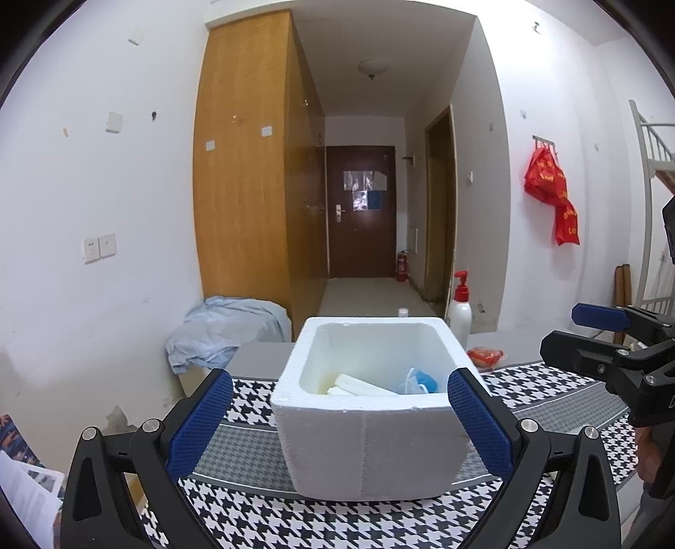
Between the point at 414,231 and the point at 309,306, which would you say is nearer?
the point at 309,306

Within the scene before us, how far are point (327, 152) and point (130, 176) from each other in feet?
10.61

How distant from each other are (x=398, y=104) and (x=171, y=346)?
3.67 m

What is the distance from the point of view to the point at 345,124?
334.0 centimetres

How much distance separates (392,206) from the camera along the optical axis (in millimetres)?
3699

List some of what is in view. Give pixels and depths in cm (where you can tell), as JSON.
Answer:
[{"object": "houndstooth table cloth", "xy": [262, 519]}, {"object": "blue mask", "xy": [422, 380], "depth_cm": 27.1}, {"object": "white foam box", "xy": [371, 439], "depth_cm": 18.5}, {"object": "red snack packet", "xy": [484, 354], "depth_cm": 46.9}]

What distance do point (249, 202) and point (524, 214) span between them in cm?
158.6

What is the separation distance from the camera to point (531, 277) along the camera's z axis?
1284 millimetres

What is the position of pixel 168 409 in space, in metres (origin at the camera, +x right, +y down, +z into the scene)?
(-0.887, 0.602, 1.036)

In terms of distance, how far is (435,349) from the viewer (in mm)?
285

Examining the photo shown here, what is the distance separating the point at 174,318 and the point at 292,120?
138.4 cm

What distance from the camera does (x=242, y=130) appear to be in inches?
47.27

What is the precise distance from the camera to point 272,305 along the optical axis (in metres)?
1.44

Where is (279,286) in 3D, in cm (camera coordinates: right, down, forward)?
(-34.7, -4.4, 148.9)

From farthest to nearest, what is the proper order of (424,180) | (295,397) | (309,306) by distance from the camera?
(424,180) > (309,306) > (295,397)

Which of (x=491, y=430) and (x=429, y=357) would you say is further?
(x=429, y=357)

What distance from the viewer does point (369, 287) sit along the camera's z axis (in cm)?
355.7

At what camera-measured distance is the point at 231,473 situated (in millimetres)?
258
